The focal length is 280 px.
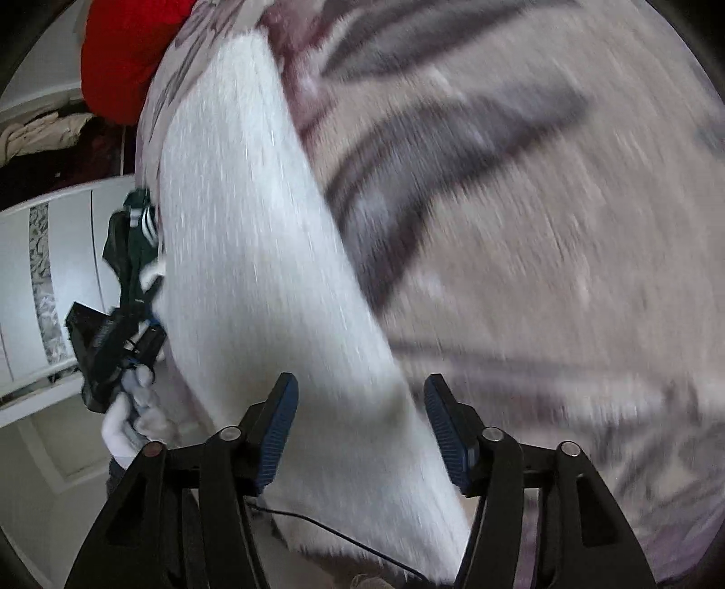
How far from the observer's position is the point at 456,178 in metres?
0.141

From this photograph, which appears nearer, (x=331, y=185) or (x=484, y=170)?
(x=484, y=170)

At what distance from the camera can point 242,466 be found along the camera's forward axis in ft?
0.222

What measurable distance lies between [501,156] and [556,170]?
31 mm

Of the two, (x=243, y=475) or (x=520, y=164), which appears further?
(x=520, y=164)

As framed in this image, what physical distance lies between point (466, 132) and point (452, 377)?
150 millimetres

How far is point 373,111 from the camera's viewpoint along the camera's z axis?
0.524 ft

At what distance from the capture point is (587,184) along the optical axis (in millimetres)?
96

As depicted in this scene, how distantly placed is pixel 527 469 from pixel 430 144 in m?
0.165

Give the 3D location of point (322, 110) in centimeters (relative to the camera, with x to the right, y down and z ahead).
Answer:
(-3.0, -15.6, 18.5)

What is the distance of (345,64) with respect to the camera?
16.1 centimetres

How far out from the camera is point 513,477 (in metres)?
0.055

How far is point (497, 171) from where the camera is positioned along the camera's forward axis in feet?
0.411

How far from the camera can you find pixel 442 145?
0.140 m

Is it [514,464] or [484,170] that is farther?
[484,170]

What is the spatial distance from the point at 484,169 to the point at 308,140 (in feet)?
0.471

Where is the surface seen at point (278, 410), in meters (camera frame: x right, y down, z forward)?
(-0.031, 0.039, 0.098)
